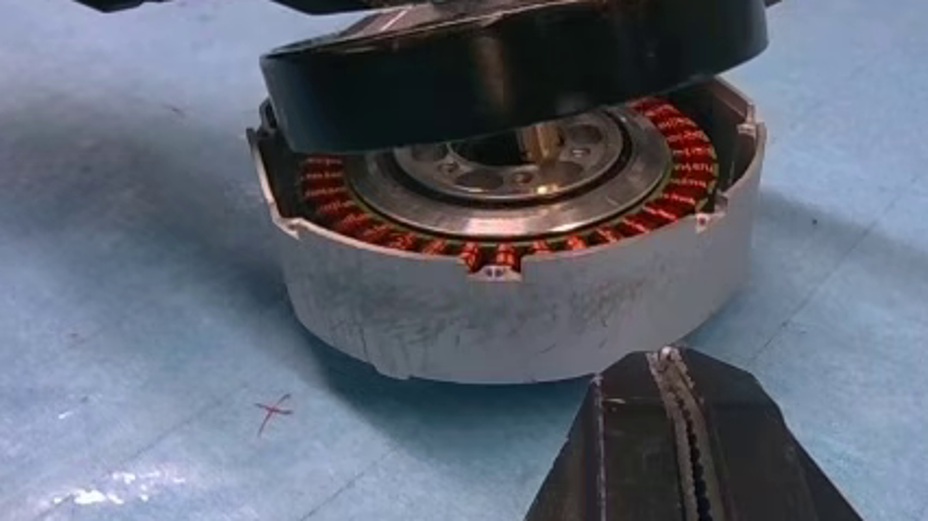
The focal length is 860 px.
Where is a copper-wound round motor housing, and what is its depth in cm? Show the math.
Location: (469, 310)
Edges: (280, 250), (749, 223)
Size in pixels = sqrt((749 - 280)^2 + (250 - 223)^2) = 470 px
Actual size ≈ 7.9 cm
Distance from the camera = focal length * actual size / size in pixels = 860 * 7.9 / 470 = 14.5 cm
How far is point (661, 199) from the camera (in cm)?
14.9
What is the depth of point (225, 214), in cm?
19.8
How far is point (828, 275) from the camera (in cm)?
17.9
